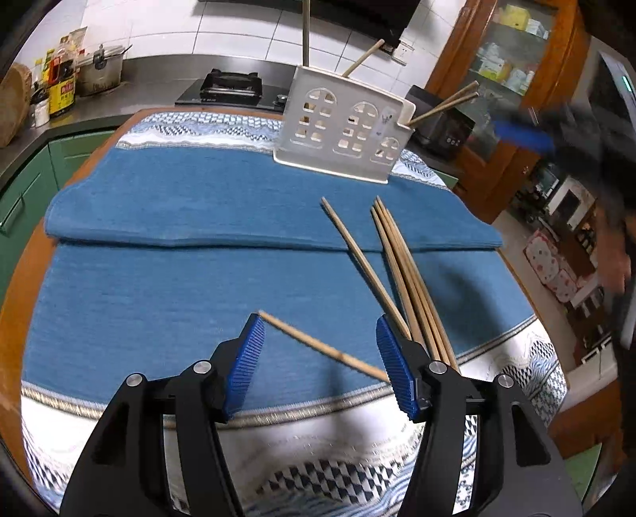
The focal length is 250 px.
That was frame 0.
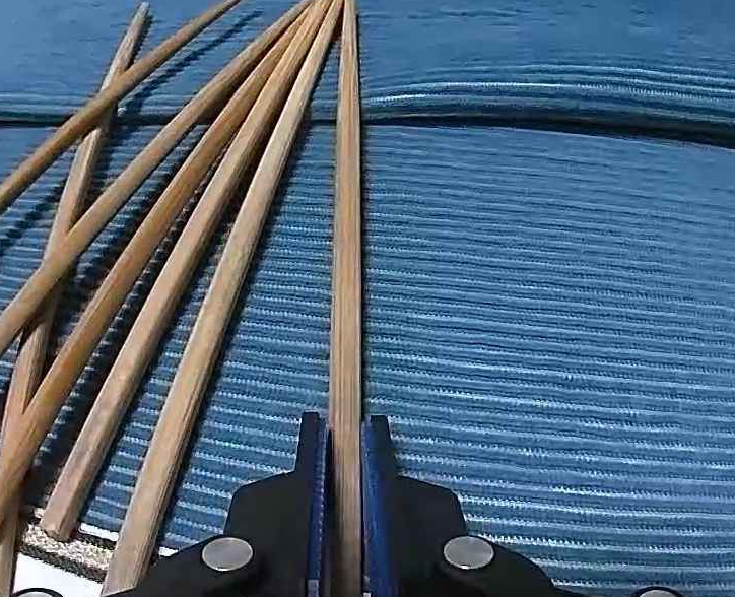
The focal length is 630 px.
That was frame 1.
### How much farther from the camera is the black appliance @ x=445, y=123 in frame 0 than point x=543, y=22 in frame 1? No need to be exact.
21 in

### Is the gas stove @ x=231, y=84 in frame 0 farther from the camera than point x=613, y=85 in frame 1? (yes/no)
yes

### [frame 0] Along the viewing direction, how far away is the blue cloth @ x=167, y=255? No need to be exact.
7 in

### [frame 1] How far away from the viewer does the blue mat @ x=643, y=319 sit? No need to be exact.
6 in

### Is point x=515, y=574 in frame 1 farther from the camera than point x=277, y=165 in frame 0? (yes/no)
no

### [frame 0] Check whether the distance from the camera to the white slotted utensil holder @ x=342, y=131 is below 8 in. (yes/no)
no

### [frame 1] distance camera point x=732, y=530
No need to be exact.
4 in

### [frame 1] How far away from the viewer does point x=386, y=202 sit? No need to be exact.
7 in

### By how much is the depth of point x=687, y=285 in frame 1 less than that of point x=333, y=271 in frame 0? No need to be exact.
3 in

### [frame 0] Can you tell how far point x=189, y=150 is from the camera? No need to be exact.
11 in

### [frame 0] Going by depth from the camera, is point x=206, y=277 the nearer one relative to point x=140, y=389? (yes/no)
no

